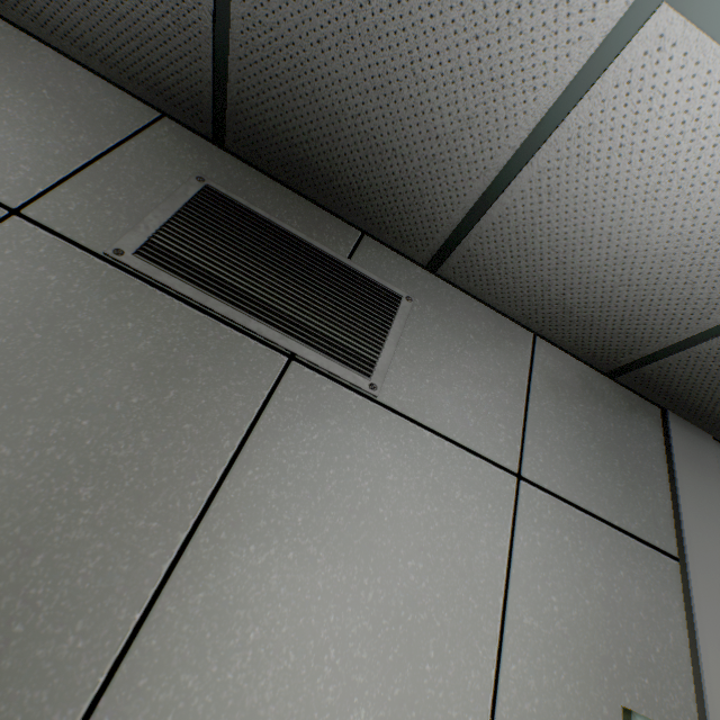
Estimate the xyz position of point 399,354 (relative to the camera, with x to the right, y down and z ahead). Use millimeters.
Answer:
(150, -19, 1353)

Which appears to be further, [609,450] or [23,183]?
[609,450]

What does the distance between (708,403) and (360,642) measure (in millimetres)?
1806

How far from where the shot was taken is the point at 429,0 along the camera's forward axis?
2.99 feet

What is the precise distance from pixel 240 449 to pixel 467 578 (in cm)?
78

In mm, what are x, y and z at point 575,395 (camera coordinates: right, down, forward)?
(959, 158, 1603)

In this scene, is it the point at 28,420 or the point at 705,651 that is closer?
the point at 28,420

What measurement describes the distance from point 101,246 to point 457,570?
1.48 metres

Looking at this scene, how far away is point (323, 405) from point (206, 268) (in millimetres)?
604

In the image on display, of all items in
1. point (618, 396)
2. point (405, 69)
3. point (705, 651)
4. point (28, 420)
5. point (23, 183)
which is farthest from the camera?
point (618, 396)

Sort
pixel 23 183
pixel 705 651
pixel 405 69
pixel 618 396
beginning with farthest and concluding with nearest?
pixel 618 396 > pixel 705 651 > pixel 23 183 > pixel 405 69

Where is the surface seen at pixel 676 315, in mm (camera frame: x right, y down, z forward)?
(1186, -166, 1349)

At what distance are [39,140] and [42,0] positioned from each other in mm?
505

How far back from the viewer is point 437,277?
161 cm

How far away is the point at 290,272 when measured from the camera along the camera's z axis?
51.9 inches

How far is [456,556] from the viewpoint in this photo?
1102 millimetres

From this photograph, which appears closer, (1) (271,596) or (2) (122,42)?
(1) (271,596)

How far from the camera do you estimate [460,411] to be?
134 cm

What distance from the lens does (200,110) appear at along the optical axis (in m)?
1.36

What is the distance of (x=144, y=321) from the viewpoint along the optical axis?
1069mm

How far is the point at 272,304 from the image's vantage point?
124cm

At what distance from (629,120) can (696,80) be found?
0.45 ft

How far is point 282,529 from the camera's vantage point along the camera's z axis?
965 mm
